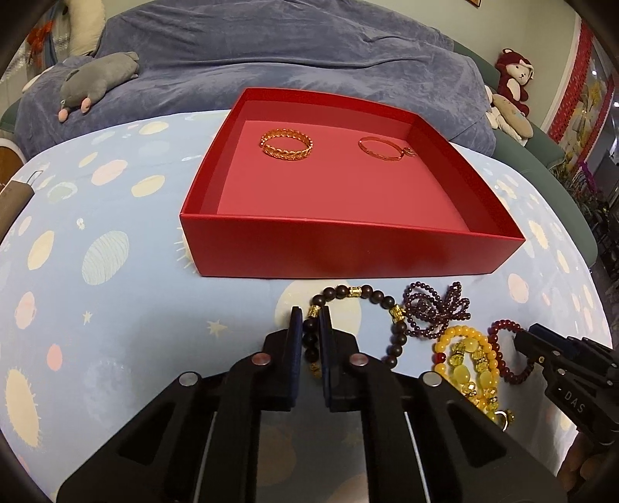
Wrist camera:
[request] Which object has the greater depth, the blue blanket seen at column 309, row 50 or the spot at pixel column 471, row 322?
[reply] the blue blanket seen at column 309, row 50
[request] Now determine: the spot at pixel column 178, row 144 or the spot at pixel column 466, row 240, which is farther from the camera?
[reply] the spot at pixel column 178, row 144
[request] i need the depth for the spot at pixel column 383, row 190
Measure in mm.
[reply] 216mm
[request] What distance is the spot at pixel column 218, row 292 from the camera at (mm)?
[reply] 129mm
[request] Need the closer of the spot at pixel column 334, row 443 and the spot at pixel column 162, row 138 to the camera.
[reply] the spot at pixel column 334, row 443
